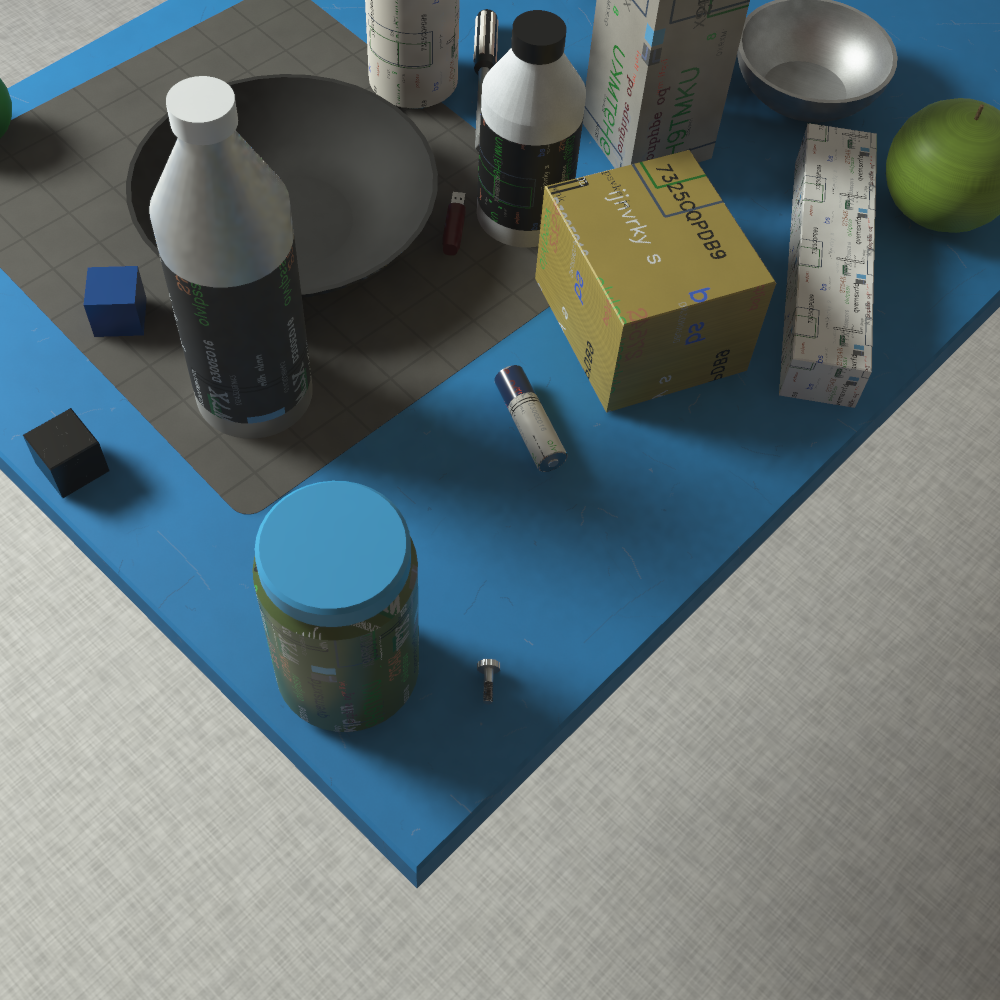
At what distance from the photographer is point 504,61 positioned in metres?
0.75

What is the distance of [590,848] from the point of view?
156.8 cm

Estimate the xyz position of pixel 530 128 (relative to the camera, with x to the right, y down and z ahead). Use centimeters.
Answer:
(1.7, -21.2, 74.8)

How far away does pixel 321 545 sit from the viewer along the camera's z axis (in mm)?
562

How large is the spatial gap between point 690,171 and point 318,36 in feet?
1.06

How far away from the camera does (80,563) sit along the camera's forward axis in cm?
174.0

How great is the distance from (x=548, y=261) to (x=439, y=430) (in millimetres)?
124

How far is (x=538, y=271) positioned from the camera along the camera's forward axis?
2.645ft

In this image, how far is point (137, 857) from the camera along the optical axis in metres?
1.54

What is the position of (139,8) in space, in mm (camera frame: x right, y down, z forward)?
(-641, -874, 2336)

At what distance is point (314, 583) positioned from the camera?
552 millimetres

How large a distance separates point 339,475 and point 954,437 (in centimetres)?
140.4

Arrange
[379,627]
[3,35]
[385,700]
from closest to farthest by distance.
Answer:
[379,627] < [385,700] < [3,35]

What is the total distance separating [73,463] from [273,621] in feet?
0.66

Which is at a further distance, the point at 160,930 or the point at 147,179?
the point at 160,930

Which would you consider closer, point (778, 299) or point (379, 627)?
point (379, 627)

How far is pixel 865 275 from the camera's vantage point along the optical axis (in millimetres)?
784
